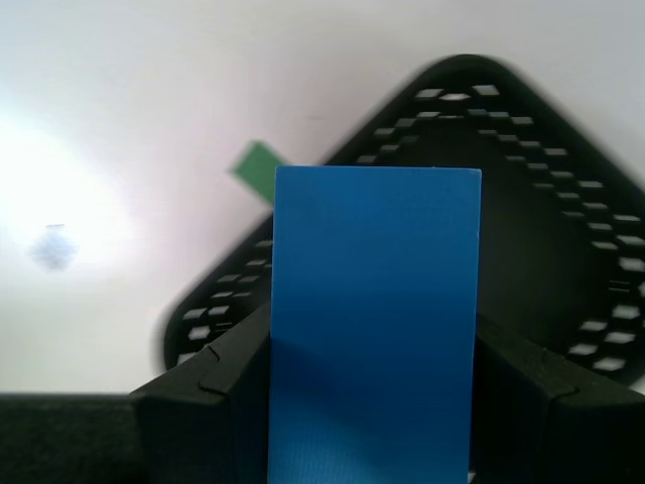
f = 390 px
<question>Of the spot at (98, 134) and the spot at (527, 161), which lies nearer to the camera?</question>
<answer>spot at (527, 161)</answer>
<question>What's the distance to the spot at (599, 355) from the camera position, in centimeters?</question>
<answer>19.9</answer>
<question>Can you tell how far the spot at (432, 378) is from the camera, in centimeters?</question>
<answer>7.8</answer>
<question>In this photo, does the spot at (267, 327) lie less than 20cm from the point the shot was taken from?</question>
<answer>Yes</answer>
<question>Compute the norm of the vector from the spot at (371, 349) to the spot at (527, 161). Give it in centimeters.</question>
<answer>17.3</answer>
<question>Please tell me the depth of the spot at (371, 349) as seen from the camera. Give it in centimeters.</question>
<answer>8.0</answer>
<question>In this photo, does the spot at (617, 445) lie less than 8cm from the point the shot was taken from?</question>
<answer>Yes</answer>
